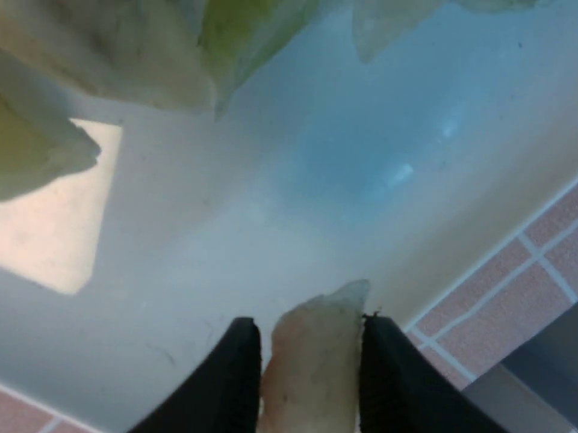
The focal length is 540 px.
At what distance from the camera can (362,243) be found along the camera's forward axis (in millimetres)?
161

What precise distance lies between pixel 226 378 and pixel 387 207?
0.084 m

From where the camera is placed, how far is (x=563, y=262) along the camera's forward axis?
187mm

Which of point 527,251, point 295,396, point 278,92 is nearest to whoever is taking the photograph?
point 295,396

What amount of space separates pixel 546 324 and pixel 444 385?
13.5 cm

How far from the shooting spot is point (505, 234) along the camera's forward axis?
156 millimetres

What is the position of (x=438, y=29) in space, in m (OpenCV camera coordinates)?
(0.037, -0.047, 0.135)

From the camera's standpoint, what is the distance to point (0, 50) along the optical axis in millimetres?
112

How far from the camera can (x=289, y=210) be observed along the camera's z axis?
15.0 centimetres

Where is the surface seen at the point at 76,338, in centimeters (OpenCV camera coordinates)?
(-5.8, 3.4, 15.1)

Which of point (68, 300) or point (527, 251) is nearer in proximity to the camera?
point (68, 300)

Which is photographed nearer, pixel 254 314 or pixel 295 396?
pixel 295 396

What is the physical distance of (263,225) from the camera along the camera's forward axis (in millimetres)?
150

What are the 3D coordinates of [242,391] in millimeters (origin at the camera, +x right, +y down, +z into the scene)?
(-8, 29, 90)

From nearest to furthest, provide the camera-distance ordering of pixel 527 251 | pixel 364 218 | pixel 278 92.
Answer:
pixel 278 92 → pixel 364 218 → pixel 527 251

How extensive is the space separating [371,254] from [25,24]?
10.7 centimetres

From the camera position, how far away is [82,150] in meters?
0.129

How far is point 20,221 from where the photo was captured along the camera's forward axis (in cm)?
13.5

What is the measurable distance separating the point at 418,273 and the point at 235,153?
6.8cm

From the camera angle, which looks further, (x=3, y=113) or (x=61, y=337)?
(x=61, y=337)

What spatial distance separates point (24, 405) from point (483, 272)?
5.95 inches

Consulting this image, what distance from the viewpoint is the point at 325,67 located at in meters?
0.133

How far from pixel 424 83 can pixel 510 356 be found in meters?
0.119
